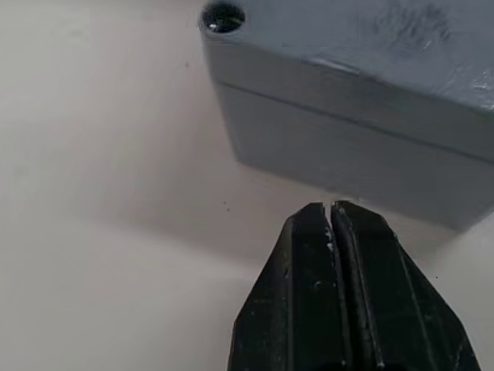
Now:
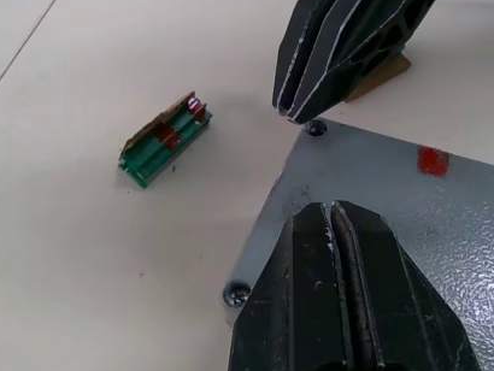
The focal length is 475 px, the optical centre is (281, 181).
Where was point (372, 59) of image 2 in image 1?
moved
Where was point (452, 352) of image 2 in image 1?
on the gripper
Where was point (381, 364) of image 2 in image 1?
on the gripper
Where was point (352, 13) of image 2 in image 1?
out of view
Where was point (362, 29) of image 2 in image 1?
out of view
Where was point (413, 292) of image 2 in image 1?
on the gripper
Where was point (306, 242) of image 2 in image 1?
on the gripper
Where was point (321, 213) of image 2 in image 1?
on the gripper
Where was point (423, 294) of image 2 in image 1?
on the gripper
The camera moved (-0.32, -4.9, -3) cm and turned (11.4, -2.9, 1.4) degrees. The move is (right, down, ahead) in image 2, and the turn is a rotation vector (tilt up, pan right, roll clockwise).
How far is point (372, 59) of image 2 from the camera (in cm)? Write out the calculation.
Same point in image 1: it moved, so can't triangulate
Depth ≈ 13.3 cm
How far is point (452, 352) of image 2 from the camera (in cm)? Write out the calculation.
Same point in image 1: it moves with the camera, so can't triangulate
Depth ≈ 6.0 cm
